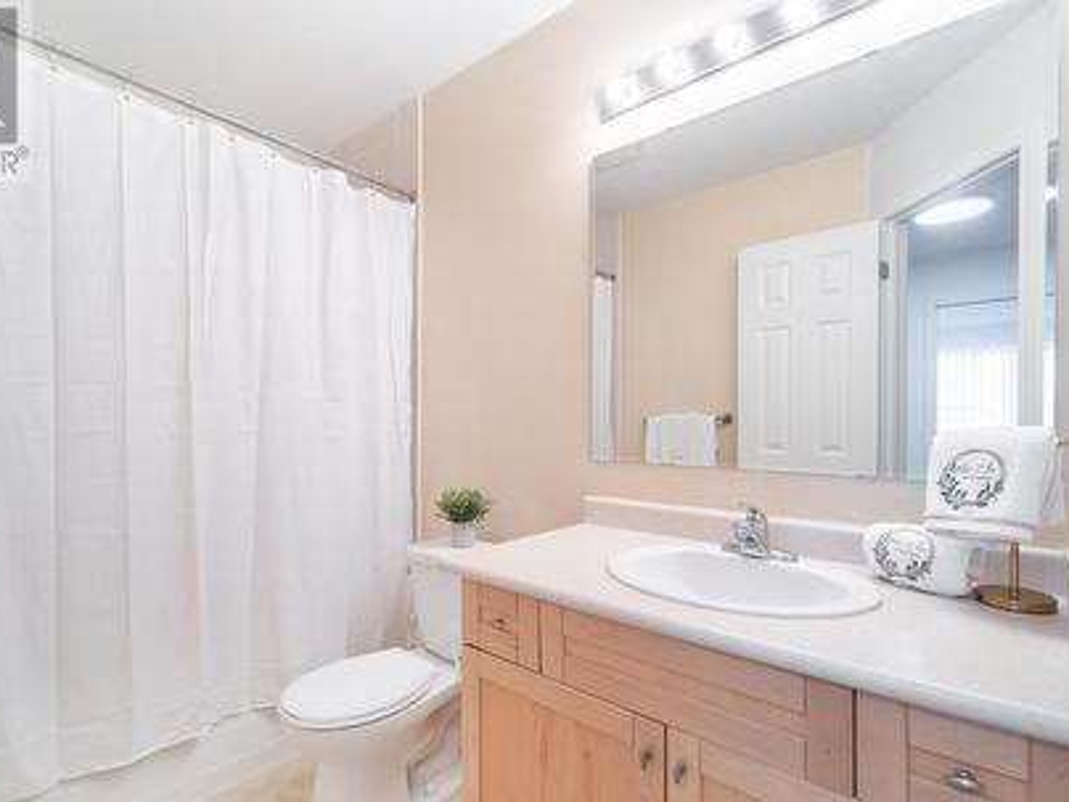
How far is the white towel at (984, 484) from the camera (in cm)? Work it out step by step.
Opposite edges: (925, 484), (1061, 484)
Actual span: about 21.7 cm
Apparent span = 1061 - 925 = 136 px
Focal length: about 540 px
Distance = focal length * actual span / apparent span = 540 * 21.7 / 136 = 86.2 cm
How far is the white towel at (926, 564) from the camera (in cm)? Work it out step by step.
Opposite edges: (861, 543), (974, 571)
Actual span: about 20.6 cm
Apparent span = sqrt((974 - 861)^2 + (571 - 543)^2) = 116 px
Distance = focal length * actual span / apparent span = 540 * 20.6 / 116 = 95.9 cm
